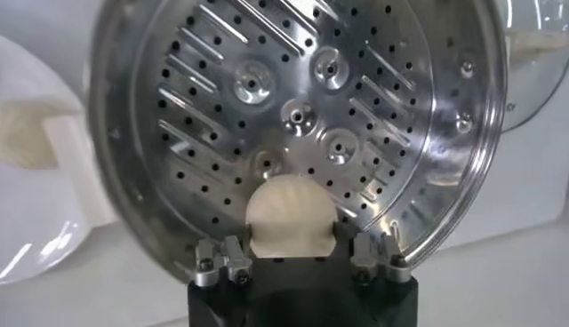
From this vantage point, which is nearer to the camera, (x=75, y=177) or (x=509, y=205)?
(x=75, y=177)

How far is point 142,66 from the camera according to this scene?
219mm

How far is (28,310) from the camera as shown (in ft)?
1.323

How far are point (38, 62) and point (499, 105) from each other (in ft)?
1.489

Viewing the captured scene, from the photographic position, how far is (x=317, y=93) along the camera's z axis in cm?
27.2

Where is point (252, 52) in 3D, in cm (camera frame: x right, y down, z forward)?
(-3.0, -9.9, 25.0)

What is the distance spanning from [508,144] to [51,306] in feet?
2.524

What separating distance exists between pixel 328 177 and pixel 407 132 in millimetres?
95

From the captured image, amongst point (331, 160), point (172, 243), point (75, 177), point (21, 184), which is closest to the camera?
point (75, 177)

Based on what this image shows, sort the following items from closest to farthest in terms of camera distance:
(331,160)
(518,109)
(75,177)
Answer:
(75,177)
(331,160)
(518,109)

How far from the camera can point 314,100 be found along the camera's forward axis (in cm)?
27.3

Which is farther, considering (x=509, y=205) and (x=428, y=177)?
(x=509, y=205)

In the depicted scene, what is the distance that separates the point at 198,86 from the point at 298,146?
0.103 m

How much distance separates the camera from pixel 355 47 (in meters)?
0.269

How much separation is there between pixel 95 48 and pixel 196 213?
0.149m

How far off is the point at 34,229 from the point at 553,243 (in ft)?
2.996

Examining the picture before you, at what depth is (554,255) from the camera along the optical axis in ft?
2.001

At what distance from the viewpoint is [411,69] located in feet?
0.933

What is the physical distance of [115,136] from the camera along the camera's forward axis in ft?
0.640

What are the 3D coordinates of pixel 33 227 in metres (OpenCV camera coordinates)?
(-0.325, 0.074, 0.372)

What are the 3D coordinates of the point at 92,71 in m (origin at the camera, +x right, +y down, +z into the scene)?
(-0.114, -0.058, 0.171)

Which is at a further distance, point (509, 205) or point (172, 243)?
point (509, 205)

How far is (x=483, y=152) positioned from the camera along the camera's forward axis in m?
0.252
